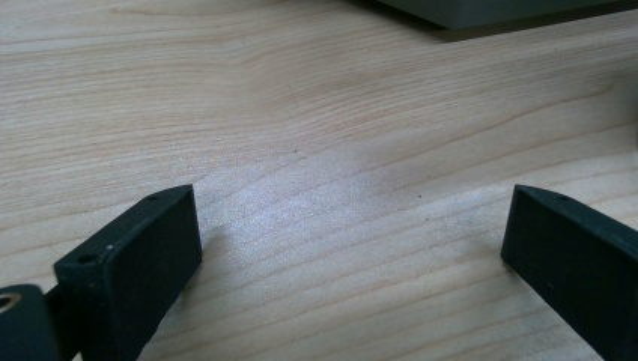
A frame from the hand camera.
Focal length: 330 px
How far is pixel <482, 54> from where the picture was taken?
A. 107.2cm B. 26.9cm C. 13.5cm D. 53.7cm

C

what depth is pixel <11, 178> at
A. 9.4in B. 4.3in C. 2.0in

B

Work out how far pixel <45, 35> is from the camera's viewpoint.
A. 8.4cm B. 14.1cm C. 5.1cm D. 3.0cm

B

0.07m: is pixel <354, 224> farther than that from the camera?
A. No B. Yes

B

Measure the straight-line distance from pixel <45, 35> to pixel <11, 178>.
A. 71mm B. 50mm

A

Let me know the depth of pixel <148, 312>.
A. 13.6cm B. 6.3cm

B

